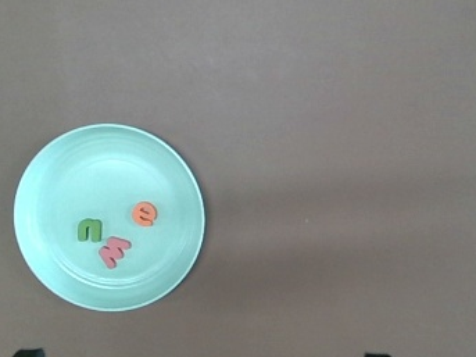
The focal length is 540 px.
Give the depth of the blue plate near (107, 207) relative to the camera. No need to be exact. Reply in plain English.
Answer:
Roughly 0.58 metres.
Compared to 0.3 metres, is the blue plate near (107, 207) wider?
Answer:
no
